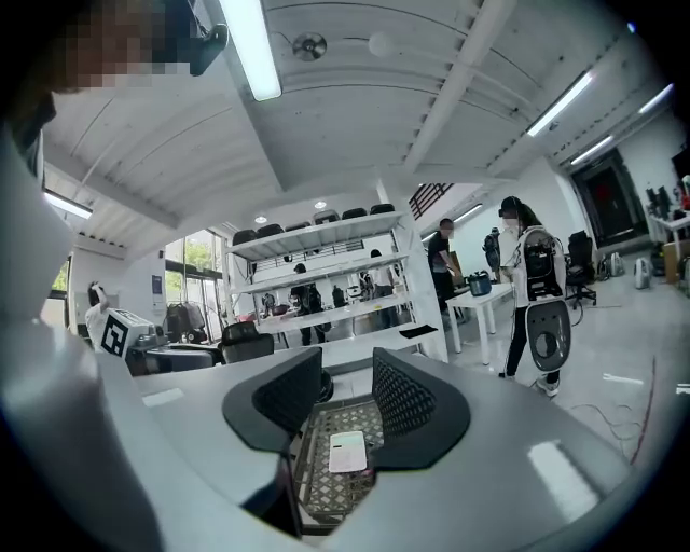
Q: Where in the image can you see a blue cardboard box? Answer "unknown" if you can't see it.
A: unknown
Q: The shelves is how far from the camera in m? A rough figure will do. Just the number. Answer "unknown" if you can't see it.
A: 1.4
